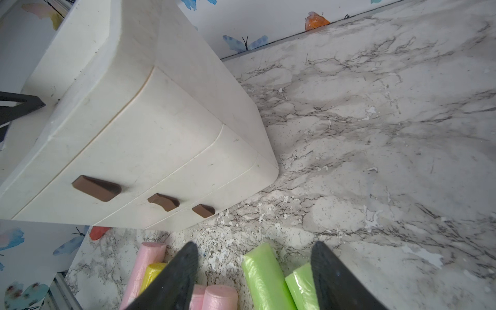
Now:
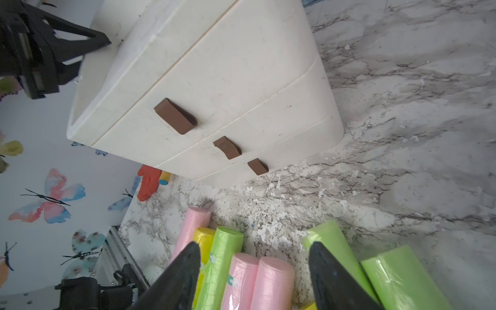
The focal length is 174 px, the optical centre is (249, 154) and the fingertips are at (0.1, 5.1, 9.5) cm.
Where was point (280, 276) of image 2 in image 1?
[222, 302]
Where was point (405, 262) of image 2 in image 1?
[311, 274]
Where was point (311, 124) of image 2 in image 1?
[239, 173]
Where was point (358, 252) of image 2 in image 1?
[288, 269]
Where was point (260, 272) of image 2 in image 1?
[205, 302]
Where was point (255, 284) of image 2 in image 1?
out of view
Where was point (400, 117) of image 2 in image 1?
[316, 151]
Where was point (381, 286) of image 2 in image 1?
[297, 298]
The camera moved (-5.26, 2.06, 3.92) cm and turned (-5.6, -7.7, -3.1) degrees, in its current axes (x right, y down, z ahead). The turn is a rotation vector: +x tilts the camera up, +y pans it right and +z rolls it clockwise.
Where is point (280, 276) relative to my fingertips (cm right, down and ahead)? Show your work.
Same point in image 1: (222, 302)
Lens distortion: small
Without the rotation = (222, 302) rotated by (5.6, 7.7, 3.1) degrees = (240, 272)
Disparity in x = 240 - 280 = -40 px
Pixels from centre = 240 - 249 = -9 px
Depth = (focal length · move right - pixels from centre · move ahead) / disparity = (174 · (-5.26) - (-9) · 3.92) / (-40) = (-915.24 - (-35.28)) / (-40) = -879.96 / (-40) = 22.0 cm
Right of the camera ≈ 3.9 cm
Down from the camera ≈ 14.4 cm
From the fingertips = (right, down, depth) - fingertips = (3.9, 14.4, 22.0) - (0.1, 5.1, 9.5) = (3.8, 9.3, 12.5) cm
Would the fingertips close on that exact spot? no
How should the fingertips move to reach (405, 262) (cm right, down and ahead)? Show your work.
Same point in image 1: (311, 274)
Lens distortion: small
Without the rotation = (311, 274) rotated by (5.6, 7.7, 3.1) degrees = (328, 260)
Disparity in x = 328 - 405 = -77 px
Pixels from centre = 328 - 249 = 79 px
Depth = (focal length · move right - pixels from centre · move ahead) / disparity = (174 · (-5.26) - 79 · 3.92) / (-77) = (-915.24 - 309.68) / (-77) = -1224.92 / (-77) = 15.9 cm
Right of the camera ≈ 14.3 cm
Down from the camera ≈ 9.3 cm
From the fingertips = (right, down, depth) - fingertips = (14.3, 9.3, 15.9) - (0.1, 5.1, 9.5) = (14.2, 4.2, 6.4) cm
Would the fingertips close on that exact spot? no
